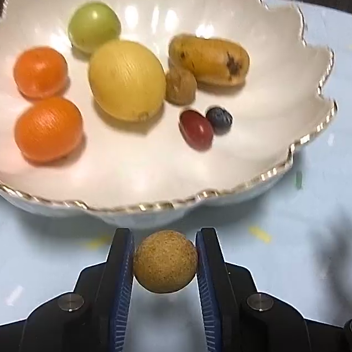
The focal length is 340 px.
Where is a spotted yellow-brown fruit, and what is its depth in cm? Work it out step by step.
Location: (209, 60)
Endpoints: (169, 57), (249, 67)
Size in pixels = √((249 - 169)² + (67 - 57)²) = 81 px
True size ≈ 6.5 cm
Distance = focal length × true size / size in pixels = 340 × 6.5 / 81 = 27.3 cm
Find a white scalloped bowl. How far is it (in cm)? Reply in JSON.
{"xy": [285, 86], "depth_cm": 24.9}
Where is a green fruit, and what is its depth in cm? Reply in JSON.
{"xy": [92, 26], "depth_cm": 27.6}
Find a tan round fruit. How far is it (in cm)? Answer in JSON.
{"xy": [166, 262], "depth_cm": 10.7}
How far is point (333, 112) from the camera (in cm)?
17.6
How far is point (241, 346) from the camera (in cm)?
6.5
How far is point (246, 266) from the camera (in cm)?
19.2
